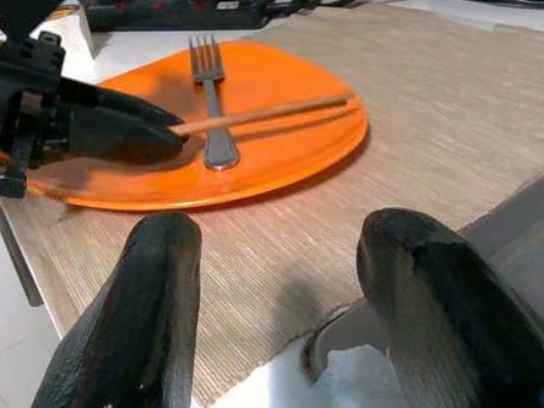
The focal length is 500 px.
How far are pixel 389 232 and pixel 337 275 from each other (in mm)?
124

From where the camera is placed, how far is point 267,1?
54.2cm

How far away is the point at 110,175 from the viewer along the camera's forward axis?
29.2cm

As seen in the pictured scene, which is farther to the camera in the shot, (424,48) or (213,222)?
(424,48)

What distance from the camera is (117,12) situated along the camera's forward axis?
0.59 m

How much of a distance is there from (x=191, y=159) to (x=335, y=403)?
179 mm

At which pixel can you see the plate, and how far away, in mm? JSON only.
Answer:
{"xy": [270, 156], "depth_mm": 287}

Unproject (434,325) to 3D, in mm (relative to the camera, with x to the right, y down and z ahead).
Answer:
(24, 18, 73)

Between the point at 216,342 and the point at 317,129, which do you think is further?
the point at 317,129

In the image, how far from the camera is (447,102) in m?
0.33

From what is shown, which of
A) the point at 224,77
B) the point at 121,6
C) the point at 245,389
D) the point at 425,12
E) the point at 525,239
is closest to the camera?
the point at 245,389

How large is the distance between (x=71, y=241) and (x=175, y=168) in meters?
0.07

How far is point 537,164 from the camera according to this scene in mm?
261

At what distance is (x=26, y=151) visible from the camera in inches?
9.60

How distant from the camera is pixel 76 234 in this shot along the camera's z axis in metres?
0.26

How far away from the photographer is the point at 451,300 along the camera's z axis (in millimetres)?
70

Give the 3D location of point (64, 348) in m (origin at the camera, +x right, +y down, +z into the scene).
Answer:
(-0.028, 0.020, 0.065)
